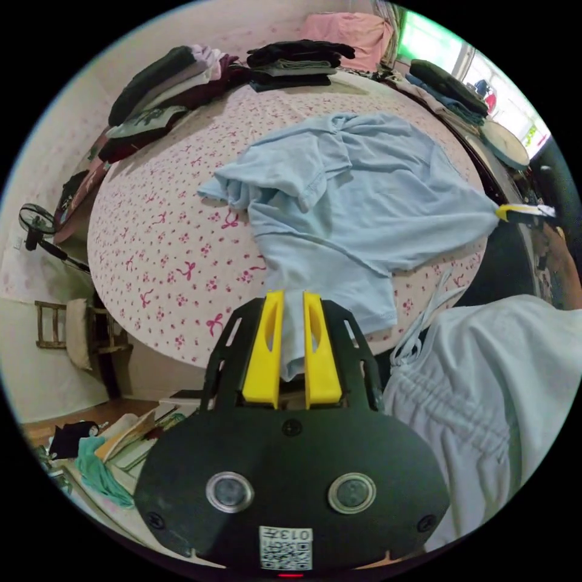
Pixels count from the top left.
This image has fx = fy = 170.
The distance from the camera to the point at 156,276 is 22 centimetres.
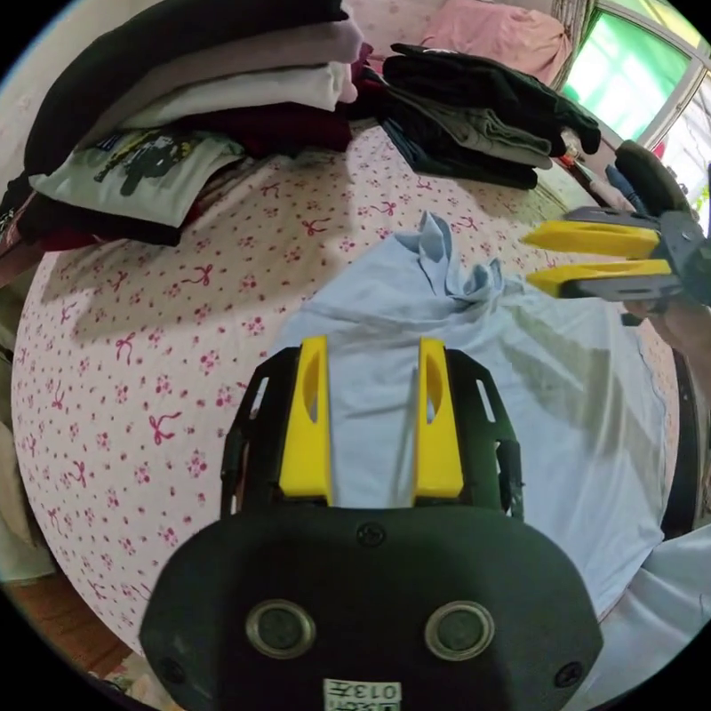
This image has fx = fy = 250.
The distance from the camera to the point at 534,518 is 17 centimetres.
